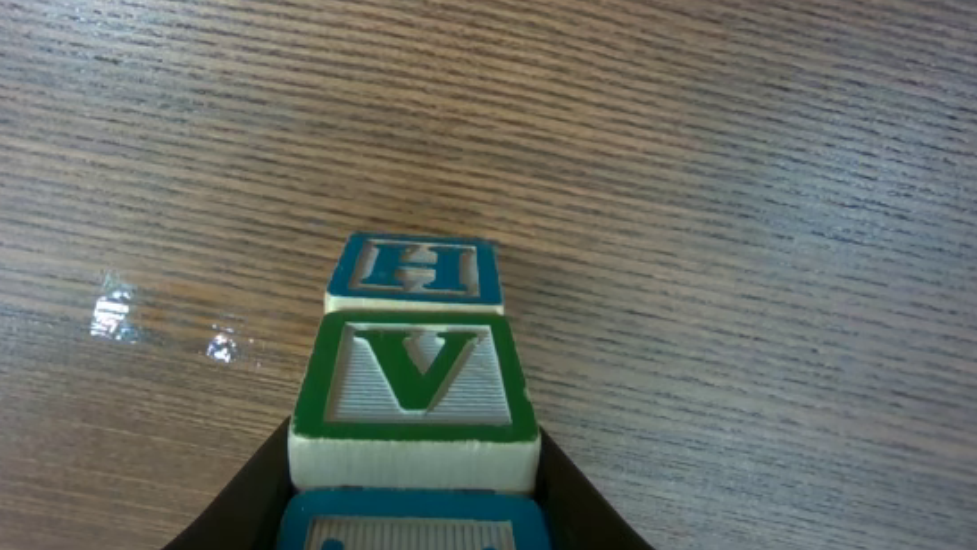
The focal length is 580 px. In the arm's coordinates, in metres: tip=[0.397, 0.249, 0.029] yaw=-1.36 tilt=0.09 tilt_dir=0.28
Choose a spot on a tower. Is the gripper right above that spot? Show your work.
Tower: at (413, 381)
Where the gripper would land: (415, 331)
Offset right in the image ~ 0.000 m
Offset up in the image ~ 0.018 m (measured parallel to the ground, though from here the point appears below the landing spot)
Image right, in the arm's axes = (cos(yaw), sin(yaw)) = (cos(-1.36), sin(-1.36)) = (0.209, -0.978)
Image up, in the arm's axes = (-sin(yaw), cos(yaw)) = (0.978, 0.209)
Move = offset right * image right + offset up * image up = 0.000 * (0.209, -0.978) + 0.018 * (0.978, 0.209) = (0.018, 0.004) m
Goal = tip + move = (0.397, 0.249) + (0.018, 0.004) = (0.415, 0.253) m
Distance to move = sqrt(0.018**2 + 0.004**2) = 0.018 m
Lined up (within 0.02 m)? 0.018 < 0.02, so yes
